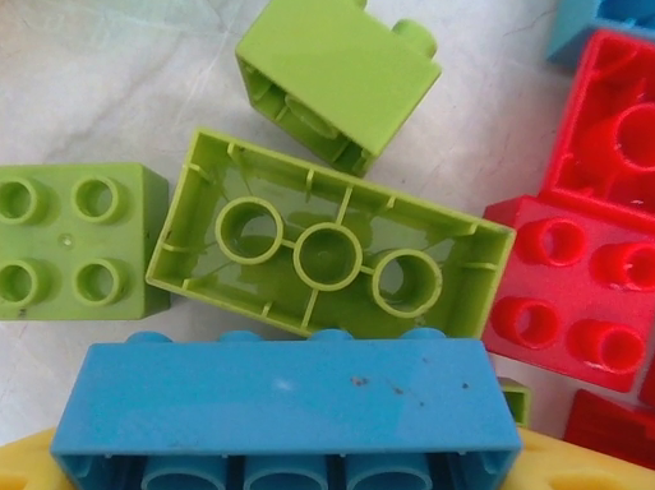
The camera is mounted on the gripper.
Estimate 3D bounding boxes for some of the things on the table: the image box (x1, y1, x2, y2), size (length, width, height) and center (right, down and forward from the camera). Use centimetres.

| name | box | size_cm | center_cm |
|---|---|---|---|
| green toy brick | [147, 130, 515, 338] | [6.4, 3.4, 2.1] | [-0.1, 0.2, 10.7] |

